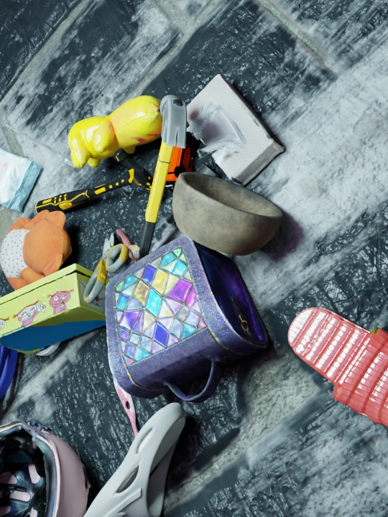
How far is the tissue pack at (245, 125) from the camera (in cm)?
105.1
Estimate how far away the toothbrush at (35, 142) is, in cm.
126.8
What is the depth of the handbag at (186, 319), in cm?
97.0
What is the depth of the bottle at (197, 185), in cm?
108.7
